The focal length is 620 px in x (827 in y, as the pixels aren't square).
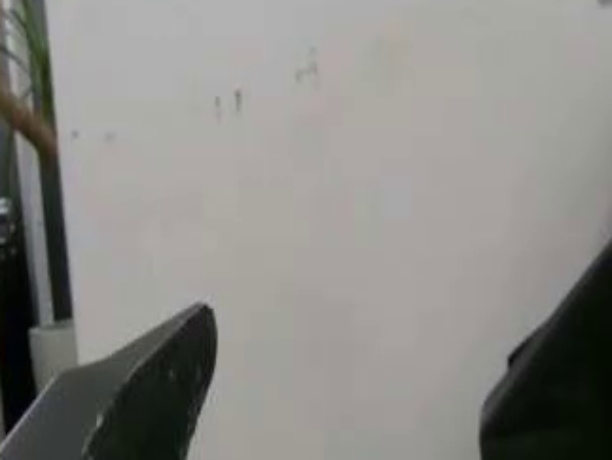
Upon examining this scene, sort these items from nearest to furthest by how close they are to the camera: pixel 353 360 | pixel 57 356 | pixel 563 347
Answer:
1. pixel 563 347
2. pixel 353 360
3. pixel 57 356

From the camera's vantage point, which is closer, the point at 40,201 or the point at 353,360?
the point at 353,360

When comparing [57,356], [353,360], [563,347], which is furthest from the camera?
[57,356]

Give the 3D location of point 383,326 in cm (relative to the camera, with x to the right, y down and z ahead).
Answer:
(6.9, 6.5, 54.3)

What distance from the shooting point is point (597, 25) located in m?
0.42

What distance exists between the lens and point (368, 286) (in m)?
0.55

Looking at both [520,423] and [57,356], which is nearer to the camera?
[520,423]

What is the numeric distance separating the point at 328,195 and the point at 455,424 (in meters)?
0.20

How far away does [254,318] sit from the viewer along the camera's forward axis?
64.2 cm

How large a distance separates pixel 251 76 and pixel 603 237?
1.191 ft

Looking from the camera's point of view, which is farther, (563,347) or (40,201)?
(40,201)

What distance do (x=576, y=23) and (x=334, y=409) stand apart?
1.079 feet

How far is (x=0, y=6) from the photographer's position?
4.265 ft

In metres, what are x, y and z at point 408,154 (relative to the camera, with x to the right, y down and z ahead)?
(0.088, -0.048, 0.526)

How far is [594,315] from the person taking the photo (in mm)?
395

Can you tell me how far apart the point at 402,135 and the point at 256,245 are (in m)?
0.18

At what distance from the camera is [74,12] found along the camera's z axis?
2.679 ft

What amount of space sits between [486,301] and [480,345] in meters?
0.03

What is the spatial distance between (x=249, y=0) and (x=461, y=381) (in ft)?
1.14

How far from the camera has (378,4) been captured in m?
0.54

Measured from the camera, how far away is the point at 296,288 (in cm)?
60.6

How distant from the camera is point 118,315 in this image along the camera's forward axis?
780 millimetres

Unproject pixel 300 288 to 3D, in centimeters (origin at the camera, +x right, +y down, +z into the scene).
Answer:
(-0.4, 4.3, 60.4)
